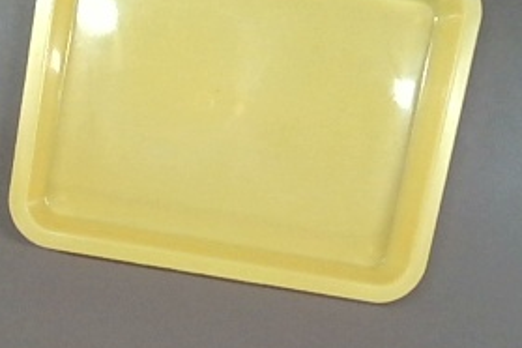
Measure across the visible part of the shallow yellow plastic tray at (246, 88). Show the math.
Real span ≈ 33.3 cm
Edges: (29, 64), (453, 137)
Span in pixels = √((453 - 29)² + (137 - 64)²) = 430 px
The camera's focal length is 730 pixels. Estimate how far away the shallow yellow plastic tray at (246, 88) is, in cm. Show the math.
Depth = focal length · real span / span in pixels = 730 · 33.3 / 430 = 56.5 cm
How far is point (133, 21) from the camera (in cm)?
56.7
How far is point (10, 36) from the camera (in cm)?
56.7
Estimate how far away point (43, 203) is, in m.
0.584
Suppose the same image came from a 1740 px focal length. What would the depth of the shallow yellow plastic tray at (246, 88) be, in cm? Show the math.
Depth = focal length · real span / span in pixels = 1740 · 33.3 / 430 = 134.7 cm
